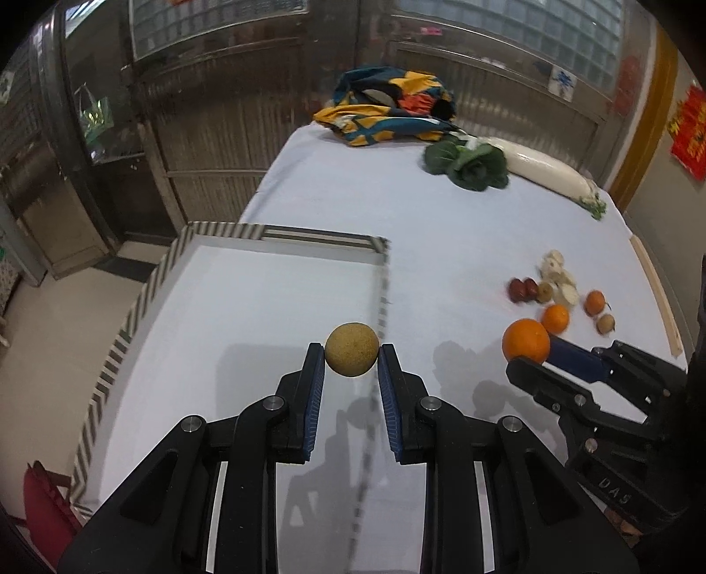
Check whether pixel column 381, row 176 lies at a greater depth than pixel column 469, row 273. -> yes
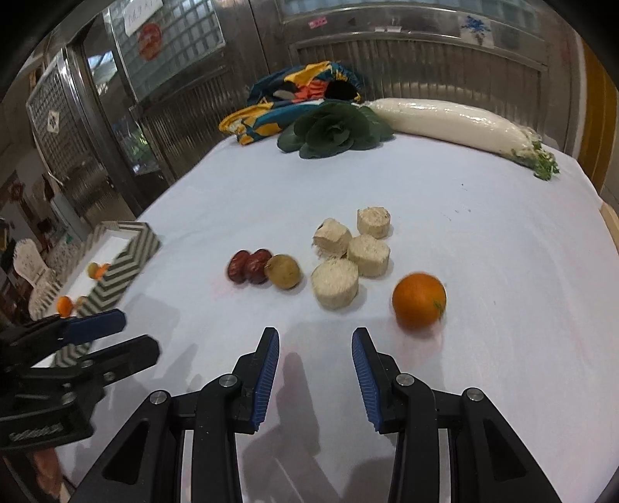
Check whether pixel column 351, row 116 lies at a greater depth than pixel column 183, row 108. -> no
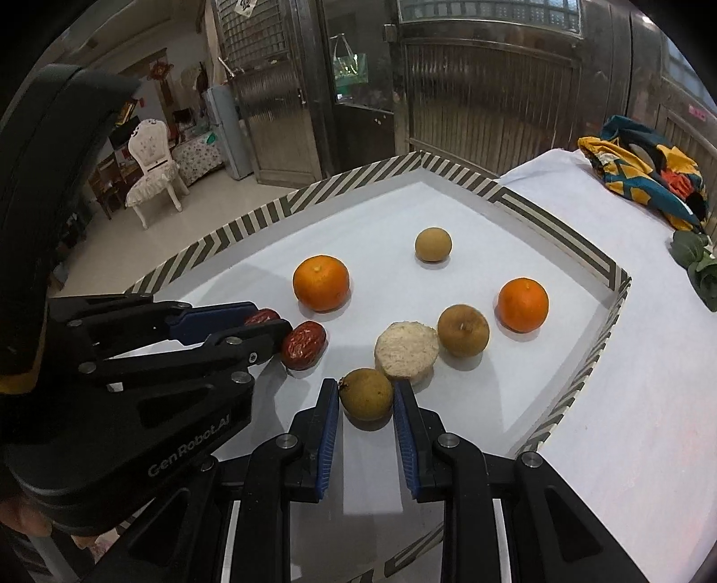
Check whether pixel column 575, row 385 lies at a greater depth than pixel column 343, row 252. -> no
